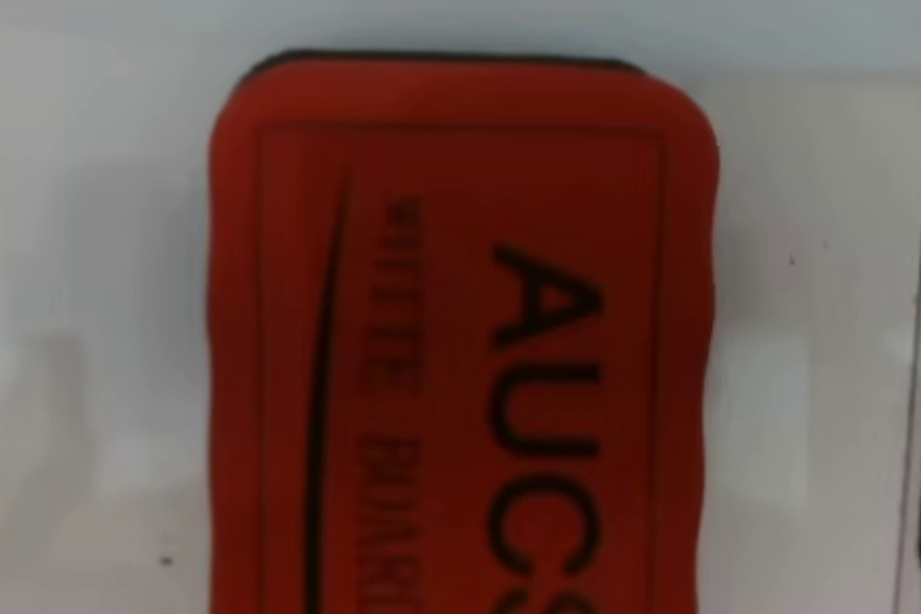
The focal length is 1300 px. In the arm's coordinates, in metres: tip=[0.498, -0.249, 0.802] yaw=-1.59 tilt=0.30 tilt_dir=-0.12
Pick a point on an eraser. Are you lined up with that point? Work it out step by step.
Eraser: pixel (460, 338)
Where the gripper would land: (397, 331)
Offset right in the image ≈ 0.007 m
Offset up in the image ≈ -0.001 m
Image right, in the arm's axes = (cos(yaw), sin(yaw)) = (cos(-1.59), sin(-1.59)) = (-0.019, -1.000)
Image up, in the arm's axes = (-sin(yaw), cos(yaw)) = (1.000, -0.019)
Move = offset right × image right + offset up × image up = 0.007 × (-0.019, -1.000) + (-0.001) × (1.000, -0.019) = (-0.001, -0.007) m
Target = tip + move = (0.498, -0.249) + (-0.001, -0.007) = (0.497, -0.256) m
Distance to move = √((-0.001)² + (-0.007)²) = 0.007 m
Lined up (within 0.02 m)? 0.007 < 0.02, so yes
